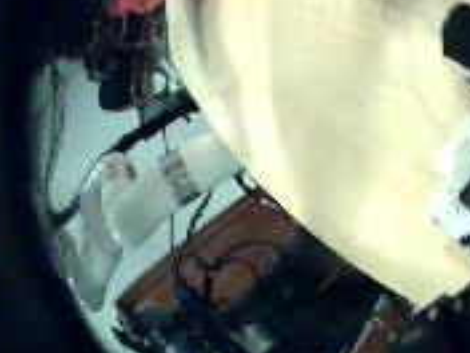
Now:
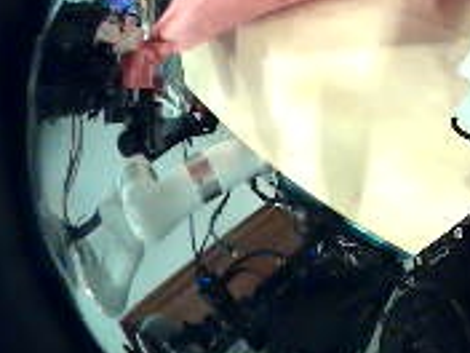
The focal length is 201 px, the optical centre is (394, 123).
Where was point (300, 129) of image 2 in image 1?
[268, 147]
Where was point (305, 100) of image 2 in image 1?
[269, 112]
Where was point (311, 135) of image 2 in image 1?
[280, 157]
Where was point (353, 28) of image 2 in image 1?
[326, 5]
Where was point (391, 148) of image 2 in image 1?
[385, 205]
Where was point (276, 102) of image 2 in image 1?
[240, 107]
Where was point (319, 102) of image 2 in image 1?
[284, 120]
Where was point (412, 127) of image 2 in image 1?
[422, 189]
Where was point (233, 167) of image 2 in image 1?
[211, 168]
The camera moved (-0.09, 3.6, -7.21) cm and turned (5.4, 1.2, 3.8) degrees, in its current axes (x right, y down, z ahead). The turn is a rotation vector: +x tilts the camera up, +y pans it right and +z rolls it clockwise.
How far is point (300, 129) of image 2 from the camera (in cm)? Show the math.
Same point in image 1: (268, 147)
Lens distortion: too large to triangulate
Depth ~ 22.8 cm
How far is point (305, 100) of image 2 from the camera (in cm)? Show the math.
Same point in image 1: (269, 112)
Lens distortion: too large to triangulate
Depth ~ 20.6 cm
